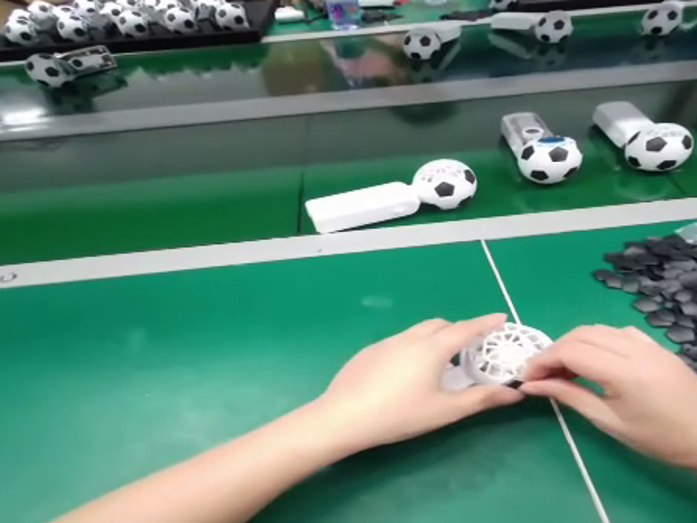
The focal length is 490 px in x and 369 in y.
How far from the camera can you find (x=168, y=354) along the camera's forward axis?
38.7 cm

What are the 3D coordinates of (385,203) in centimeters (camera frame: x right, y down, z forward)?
(3.8, -7.5, 49.3)

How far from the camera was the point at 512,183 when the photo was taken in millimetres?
579

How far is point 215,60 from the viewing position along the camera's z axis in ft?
3.655

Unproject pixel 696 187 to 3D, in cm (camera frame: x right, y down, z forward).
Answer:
(37.5, -10.7, 49.5)

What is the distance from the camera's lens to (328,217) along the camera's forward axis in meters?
0.484

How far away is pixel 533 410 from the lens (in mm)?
300

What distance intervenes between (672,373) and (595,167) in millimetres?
450

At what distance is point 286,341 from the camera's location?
0.380m

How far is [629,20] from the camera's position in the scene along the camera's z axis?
85.9cm

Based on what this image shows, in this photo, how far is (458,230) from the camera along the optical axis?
0.463 meters

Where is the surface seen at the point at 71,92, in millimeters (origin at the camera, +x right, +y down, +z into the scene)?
(-464, -376, 931)

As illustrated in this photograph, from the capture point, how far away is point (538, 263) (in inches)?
16.64
